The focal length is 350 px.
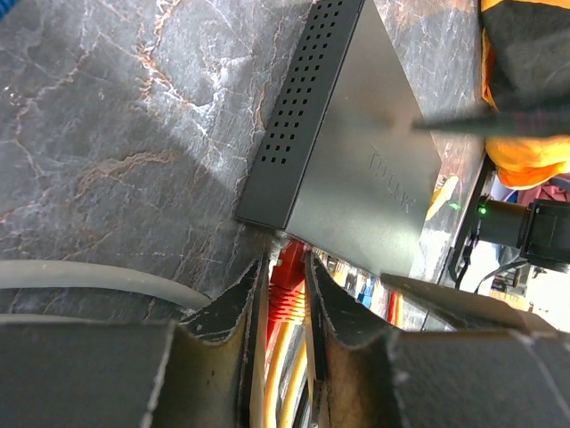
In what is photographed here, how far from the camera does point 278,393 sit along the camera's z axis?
17.9cm

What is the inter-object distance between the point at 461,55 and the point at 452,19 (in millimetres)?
49

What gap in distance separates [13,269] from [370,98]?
5.45 inches

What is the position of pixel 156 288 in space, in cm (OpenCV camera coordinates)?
(-4.3, 2.4, 11.2)

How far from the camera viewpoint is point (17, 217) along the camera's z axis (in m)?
0.082

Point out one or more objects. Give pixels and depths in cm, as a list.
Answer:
- red plug [287, 283]: 14.4 cm
- switch [356, 152]: 15.1 cm

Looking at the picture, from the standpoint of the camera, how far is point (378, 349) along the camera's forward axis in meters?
0.034

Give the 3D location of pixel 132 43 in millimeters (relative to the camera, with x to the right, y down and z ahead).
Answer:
(-43, -47, 95)

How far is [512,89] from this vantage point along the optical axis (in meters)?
0.385

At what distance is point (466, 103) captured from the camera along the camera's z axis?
37.7 centimetres

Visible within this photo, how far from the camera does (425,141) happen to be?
8.72 inches

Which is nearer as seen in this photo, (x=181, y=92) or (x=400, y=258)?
(x=181, y=92)

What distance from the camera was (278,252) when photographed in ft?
0.496

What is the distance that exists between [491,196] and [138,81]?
56.0 cm

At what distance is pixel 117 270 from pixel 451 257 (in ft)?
1.508

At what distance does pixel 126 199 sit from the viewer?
103 mm

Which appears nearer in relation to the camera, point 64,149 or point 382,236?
point 64,149

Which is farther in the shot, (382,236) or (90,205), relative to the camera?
(382,236)
